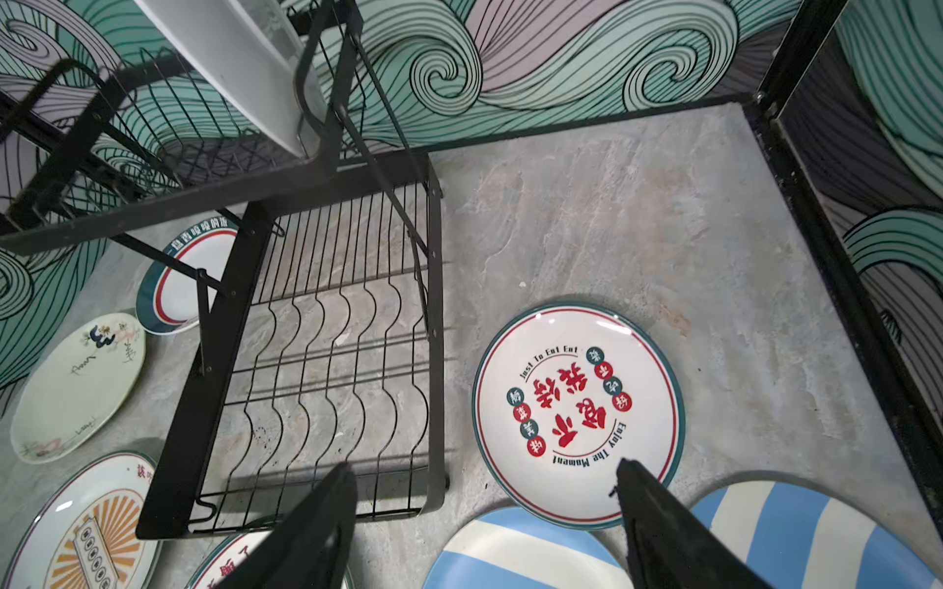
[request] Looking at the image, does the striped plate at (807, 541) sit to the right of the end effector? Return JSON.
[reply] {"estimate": true}
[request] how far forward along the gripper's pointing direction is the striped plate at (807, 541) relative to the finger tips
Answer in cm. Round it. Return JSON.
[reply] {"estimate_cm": 9}
